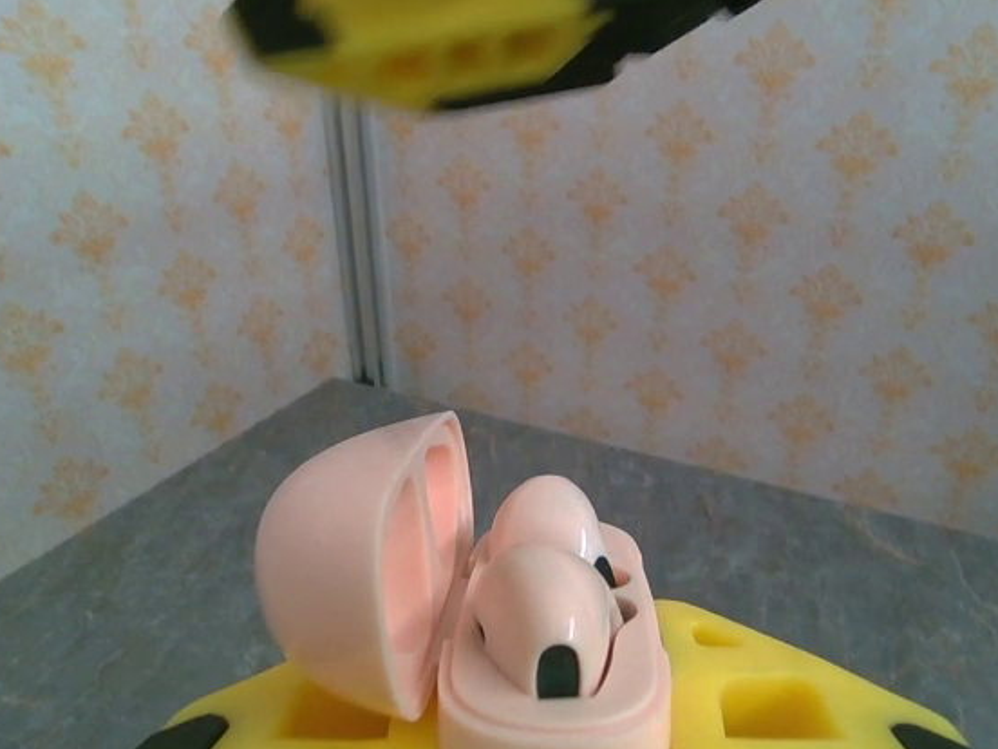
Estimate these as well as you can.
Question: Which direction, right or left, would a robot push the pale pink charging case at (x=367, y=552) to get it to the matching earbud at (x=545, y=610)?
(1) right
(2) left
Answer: 1

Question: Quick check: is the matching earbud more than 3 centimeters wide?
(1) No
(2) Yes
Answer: 1

